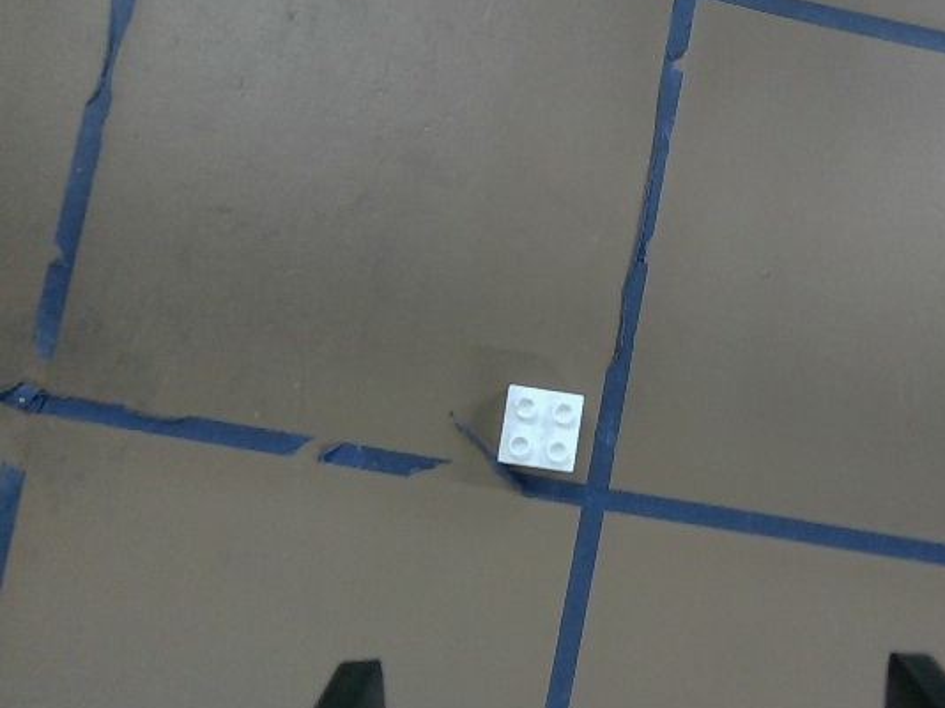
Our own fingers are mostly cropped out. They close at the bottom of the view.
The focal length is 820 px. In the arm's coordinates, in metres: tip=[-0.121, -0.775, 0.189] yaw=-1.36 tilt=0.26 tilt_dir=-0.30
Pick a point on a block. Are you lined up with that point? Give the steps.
Block: at (540, 416)
Spot straight below the gripper: (542, 569)
Gap right in the image ~ -0.002 m
Gap up in the image ~ 0.064 m
Image right, in the arm's axes = (cos(yaw), sin(yaw)) = (cos(-1.36), sin(-1.36)) = (0.209, -0.978)
Image up, in the arm's axes = (-sin(yaw), cos(yaw)) = (0.978, 0.209)
Move = gap right * image right + gap up * image up = -0.002 * (0.209, -0.978) + 0.064 * (0.978, 0.209) = (0.062, 0.015) m
New position = tip + move = (-0.121, -0.775) + (0.062, 0.015) = (-0.059, -0.760) m
Distance to move = sqrt(0.062**2 + 0.015**2) = 0.064 m
Lined up (within 0.02 m)? 0.064 >= 0.02, so no
